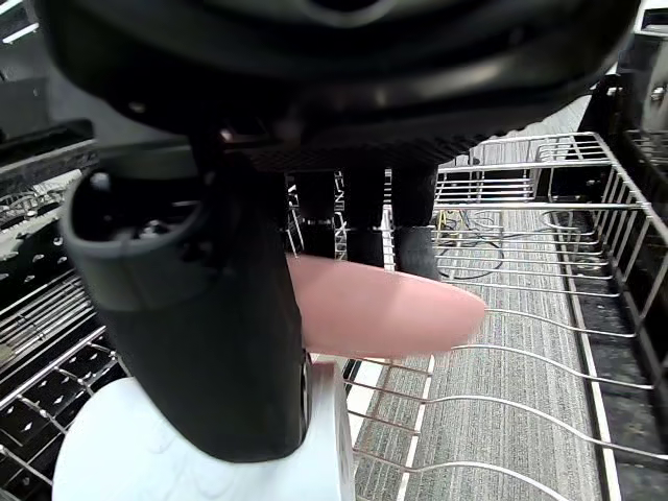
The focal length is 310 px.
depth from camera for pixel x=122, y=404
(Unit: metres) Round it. 0.11 m or so.
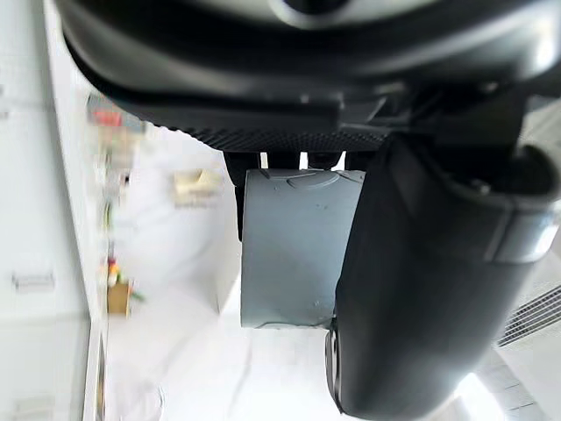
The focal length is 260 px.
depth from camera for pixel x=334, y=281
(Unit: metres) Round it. 0.10 m or so.
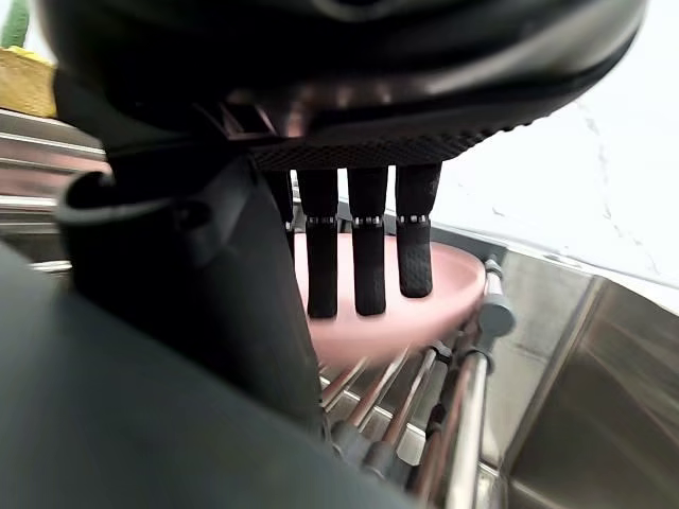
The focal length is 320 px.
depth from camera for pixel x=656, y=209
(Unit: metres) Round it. 0.35 m or so.
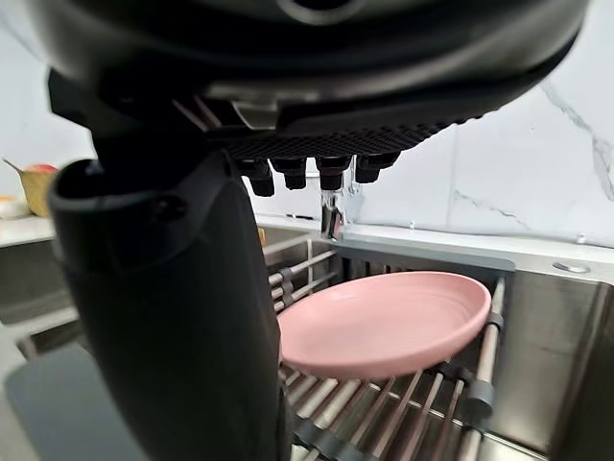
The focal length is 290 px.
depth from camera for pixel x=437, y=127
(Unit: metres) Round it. 0.07 m or so.
